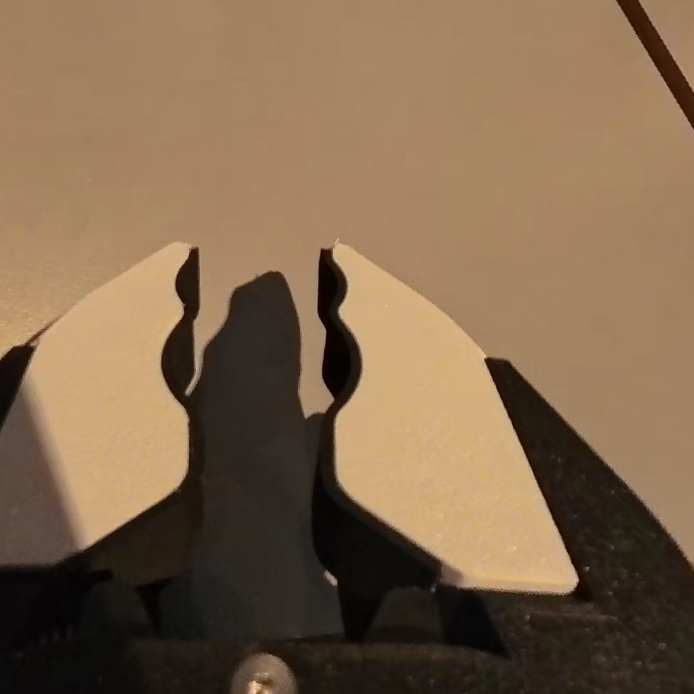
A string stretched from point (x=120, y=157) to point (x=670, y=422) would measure 22 cm.
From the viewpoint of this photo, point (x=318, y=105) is 19 cm away.
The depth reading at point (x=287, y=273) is 17 cm.
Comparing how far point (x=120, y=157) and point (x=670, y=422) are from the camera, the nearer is point (x=120, y=157).
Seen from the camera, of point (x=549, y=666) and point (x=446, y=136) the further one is point (x=446, y=136).
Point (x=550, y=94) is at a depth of 25 cm.
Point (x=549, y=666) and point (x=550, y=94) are 25 cm apart.
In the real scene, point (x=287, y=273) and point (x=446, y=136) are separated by 9 cm, point to point.
